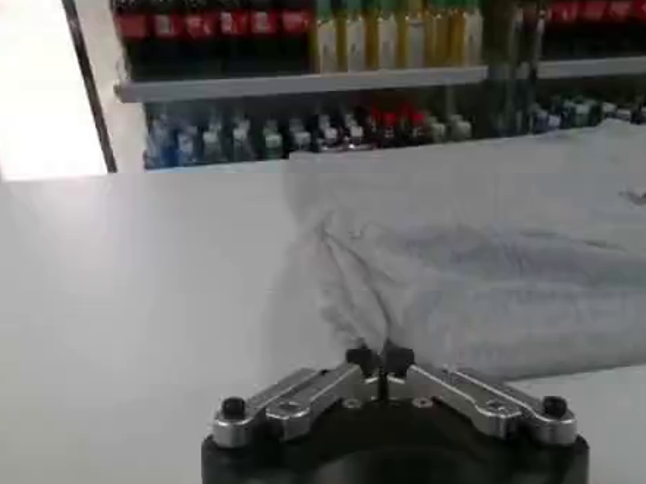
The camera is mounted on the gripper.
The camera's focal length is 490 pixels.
(1) I'd like the distance from the camera to the point at (115, 2).
Solution: 1.02 m
(2) I'd like the distance from the camera to the point at (3, 154).
Solution: 1.74 m
(3) I'd like the distance from the camera to the point at (53, 170).
Solution: 1.79 m
(4) I'd like the distance from the camera to the point at (11, 132).
Solution: 1.71 m
